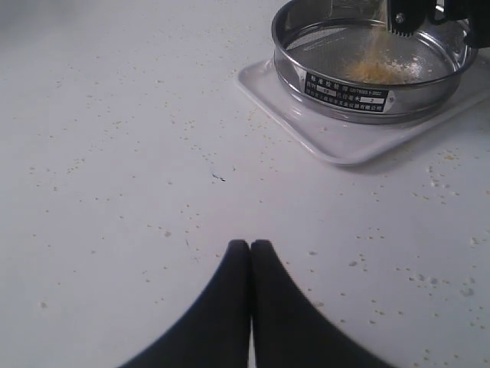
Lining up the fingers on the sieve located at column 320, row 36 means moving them 91 mm right and 59 mm up.
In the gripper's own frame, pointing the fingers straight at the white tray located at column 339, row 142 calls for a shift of 86 mm right and 28 mm down.
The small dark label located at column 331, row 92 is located 256 mm from the end effector's fingertips.
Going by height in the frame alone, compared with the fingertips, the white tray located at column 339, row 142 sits higher.
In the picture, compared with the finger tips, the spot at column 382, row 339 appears lower.
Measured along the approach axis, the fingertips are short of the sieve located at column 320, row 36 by 384 mm.
